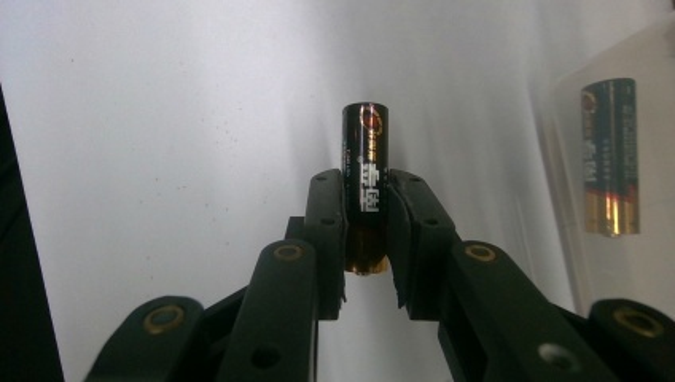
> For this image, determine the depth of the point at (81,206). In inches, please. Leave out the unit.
5.4
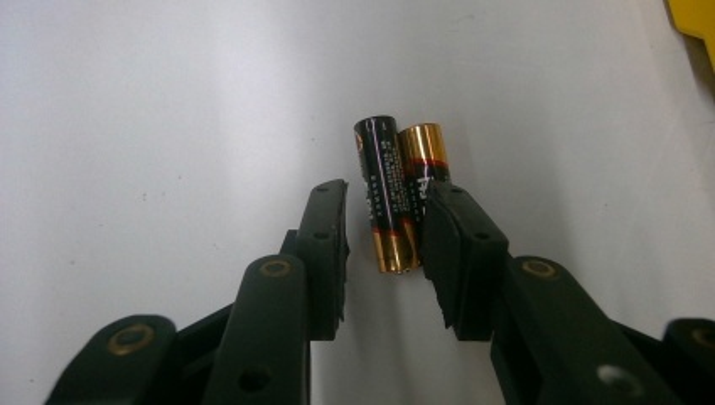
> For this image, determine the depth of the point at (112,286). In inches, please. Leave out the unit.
4.7
